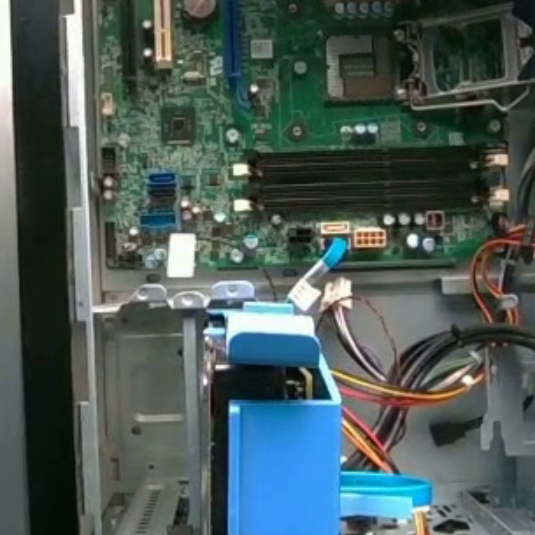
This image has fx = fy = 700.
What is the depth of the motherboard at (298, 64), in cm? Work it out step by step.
True size: about 24.9 cm
Opposite edges: (97, 69), (525, 60)
Size in the image = sqrt((525 - 97)^2 + (69 - 60)^2) = 428 px
Distance = focal length * true size / size in the image = 700 * 24.9 / 428 = 40.7 cm
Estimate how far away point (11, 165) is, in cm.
44.2
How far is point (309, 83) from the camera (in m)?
0.418
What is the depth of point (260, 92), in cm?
41.8
